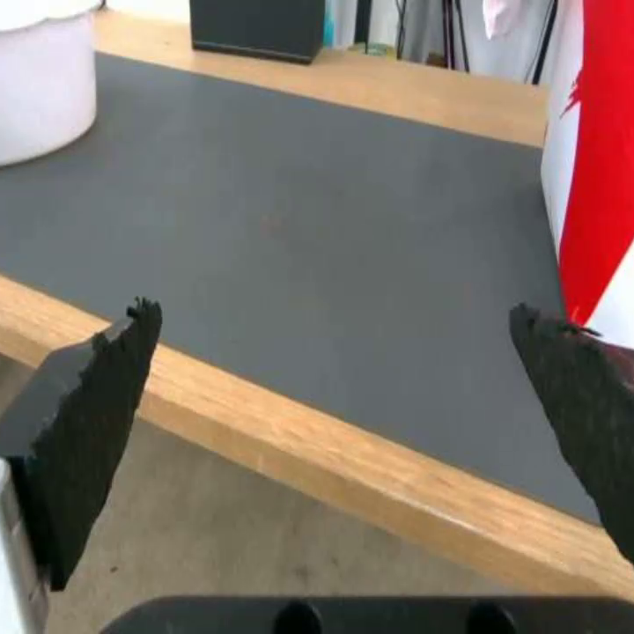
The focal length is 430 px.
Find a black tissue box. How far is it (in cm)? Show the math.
Location: (274, 29)
Edge pixels: (191, 32), (322, 32)
Apparent size = 322 - 191 = 131 px
Actual size ≈ 21.5 cm
Depth = focal length × actual size / apparent size = 430 × 21.5 / 131 = 70.6 cm
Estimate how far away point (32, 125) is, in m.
0.396
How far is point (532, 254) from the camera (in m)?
0.349
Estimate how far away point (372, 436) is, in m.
0.228
